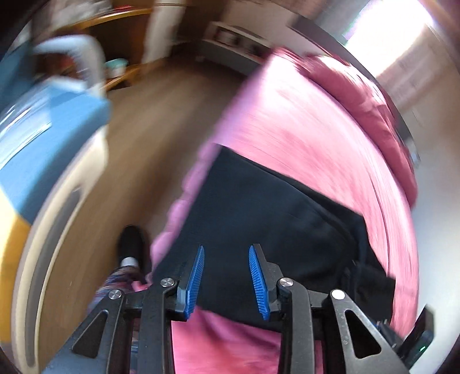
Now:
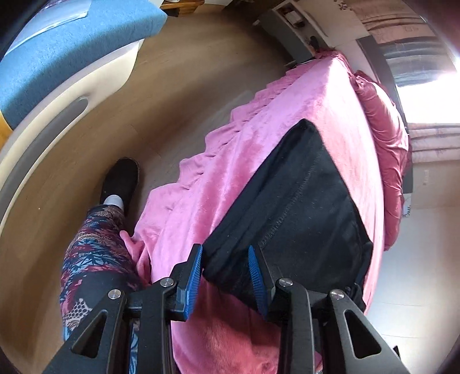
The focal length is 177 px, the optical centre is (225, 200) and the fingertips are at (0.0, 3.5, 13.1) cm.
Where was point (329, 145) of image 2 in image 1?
[267, 149]
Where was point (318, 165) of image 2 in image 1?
[245, 180]
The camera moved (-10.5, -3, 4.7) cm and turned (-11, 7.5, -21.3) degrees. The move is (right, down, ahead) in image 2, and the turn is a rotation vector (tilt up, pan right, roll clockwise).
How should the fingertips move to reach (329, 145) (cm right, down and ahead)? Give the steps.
Same point in image 1: (267, 149)
Lens distortion: too large to triangulate
Estimated depth ≈ 26.3 cm
Right of the camera ≈ 18.3 cm
Down from the camera ≈ -9.8 cm
From the fingertips = (right, down, depth) - fingertips = (18.3, -9.8, 26.3) - (0.0, 3.5, 13.1) = (18.3, -13.3, 13.2) cm
Is that point where the fingertips would close? no
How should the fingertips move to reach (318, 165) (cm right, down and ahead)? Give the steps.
Same point in image 1: (245, 180)
Lens distortion: too large to triangulate
Estimated depth ≈ 18.7 cm
Right of the camera ≈ 11.0 cm
Down from the camera ≈ -4.1 cm
From the fingertips = (right, down, depth) - fingertips = (11.0, -4.1, 18.7) - (0.0, 3.5, 13.1) = (11.0, -7.6, 5.6) cm
Is that point where the fingertips would close? no
